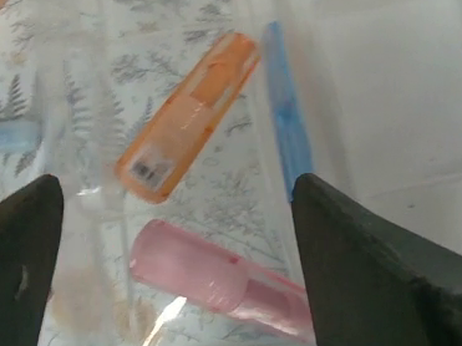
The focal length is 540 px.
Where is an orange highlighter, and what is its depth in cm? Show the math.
Pixel: (187, 120)
Endpoints: (132, 193), (249, 37)
Apparent size = √((249 − 132)² + (193 − 37)²) = 195 px
True size ≈ 8.6 cm
Depth = focal length × true size / apparent size = 540 × 8.6 / 195 = 23.8 cm
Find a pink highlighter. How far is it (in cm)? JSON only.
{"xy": [213, 275], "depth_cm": 21.8}
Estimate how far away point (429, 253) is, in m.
0.087
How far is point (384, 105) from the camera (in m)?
0.176
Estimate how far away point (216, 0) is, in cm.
40.5
